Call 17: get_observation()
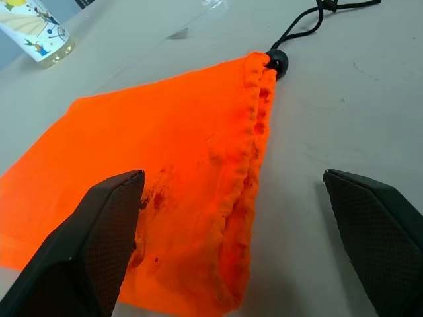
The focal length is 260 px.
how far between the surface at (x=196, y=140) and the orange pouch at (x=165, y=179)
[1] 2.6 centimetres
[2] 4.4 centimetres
[1]
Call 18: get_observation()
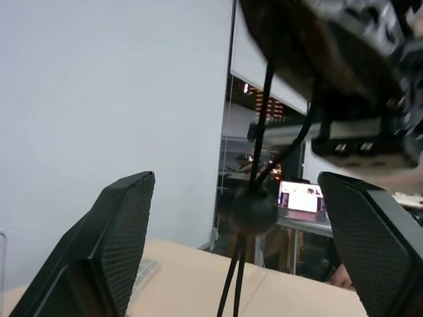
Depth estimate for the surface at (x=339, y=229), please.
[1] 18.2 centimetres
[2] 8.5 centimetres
[2]
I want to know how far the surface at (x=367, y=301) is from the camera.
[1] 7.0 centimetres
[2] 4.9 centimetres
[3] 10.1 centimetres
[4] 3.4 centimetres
[1]
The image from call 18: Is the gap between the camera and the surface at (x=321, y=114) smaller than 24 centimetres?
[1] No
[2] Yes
[2]
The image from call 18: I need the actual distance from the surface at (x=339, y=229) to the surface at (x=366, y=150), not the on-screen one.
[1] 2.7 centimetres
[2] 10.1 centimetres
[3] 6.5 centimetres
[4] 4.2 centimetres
[4]
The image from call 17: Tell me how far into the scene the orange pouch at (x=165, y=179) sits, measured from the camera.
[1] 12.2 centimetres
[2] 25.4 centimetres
[1]
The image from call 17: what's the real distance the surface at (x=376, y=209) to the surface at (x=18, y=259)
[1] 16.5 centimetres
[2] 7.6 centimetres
[1]
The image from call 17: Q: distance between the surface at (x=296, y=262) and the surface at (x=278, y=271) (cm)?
0.7 centimetres
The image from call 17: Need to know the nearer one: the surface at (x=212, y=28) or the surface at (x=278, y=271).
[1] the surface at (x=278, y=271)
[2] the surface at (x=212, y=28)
[1]
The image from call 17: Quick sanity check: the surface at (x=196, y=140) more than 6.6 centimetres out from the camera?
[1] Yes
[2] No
[1]
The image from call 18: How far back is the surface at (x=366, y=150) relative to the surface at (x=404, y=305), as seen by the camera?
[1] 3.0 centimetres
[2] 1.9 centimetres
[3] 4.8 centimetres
[3]
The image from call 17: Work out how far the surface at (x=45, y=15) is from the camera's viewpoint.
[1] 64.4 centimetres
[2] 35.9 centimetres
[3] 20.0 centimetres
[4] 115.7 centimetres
[2]
